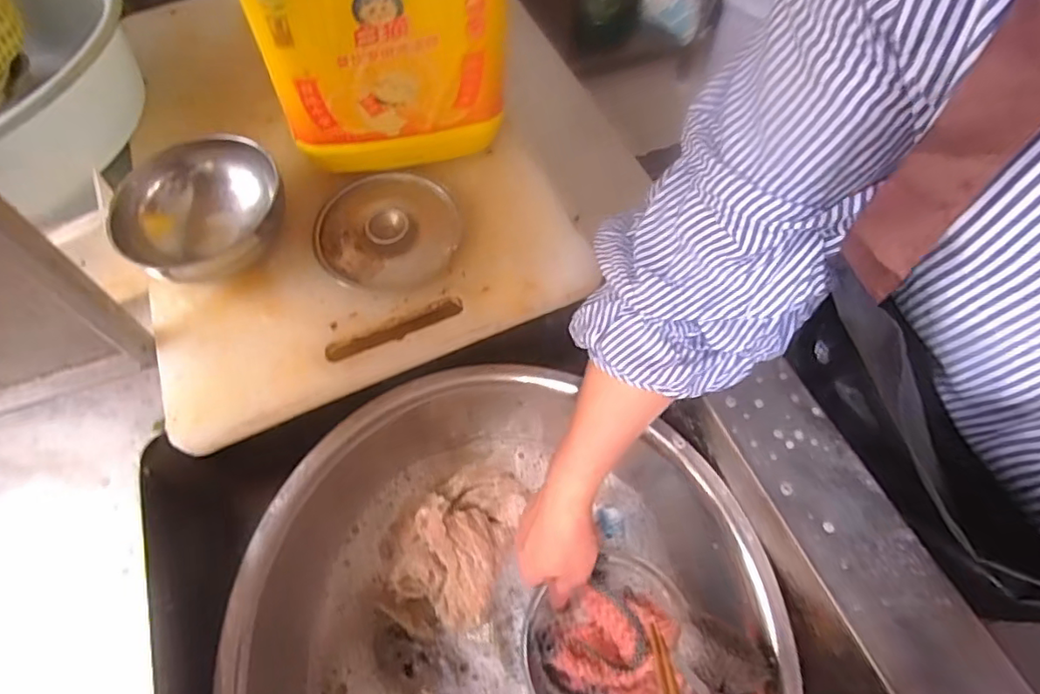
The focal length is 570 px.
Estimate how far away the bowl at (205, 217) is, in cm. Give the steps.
Opposite edges: (108, 207), (282, 207)
Actual span ≈ 13.7 cm
Apparent span = 282 - 108 = 174 px
Depth = focal length * actual span / apparent span = 570 * 13.7 / 174 = 44.9 cm
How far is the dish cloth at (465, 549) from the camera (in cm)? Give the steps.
Opposite edges: (480, 462), (421, 638)
Actual span ≈ 16.7 cm
Apparent span = sqrt((480 - 421)^2 + (638 - 462)^2) = 186 px
Depth = focal length * actual span / apparent span = 570 * 16.7 / 186 = 51.2 cm
